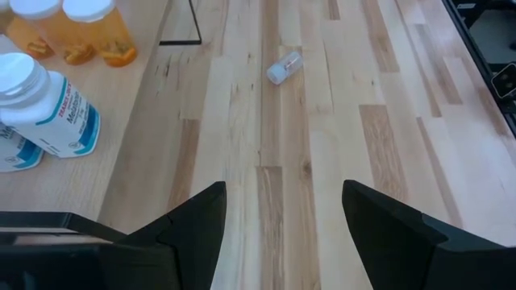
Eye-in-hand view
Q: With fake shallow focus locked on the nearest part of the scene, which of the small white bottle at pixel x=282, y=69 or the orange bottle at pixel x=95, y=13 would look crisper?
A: the orange bottle
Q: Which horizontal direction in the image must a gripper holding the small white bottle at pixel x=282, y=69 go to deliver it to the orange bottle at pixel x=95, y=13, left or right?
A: left
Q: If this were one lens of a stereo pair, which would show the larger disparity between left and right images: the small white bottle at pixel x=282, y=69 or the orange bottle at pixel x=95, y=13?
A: the orange bottle
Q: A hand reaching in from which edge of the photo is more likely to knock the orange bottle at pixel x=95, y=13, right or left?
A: left
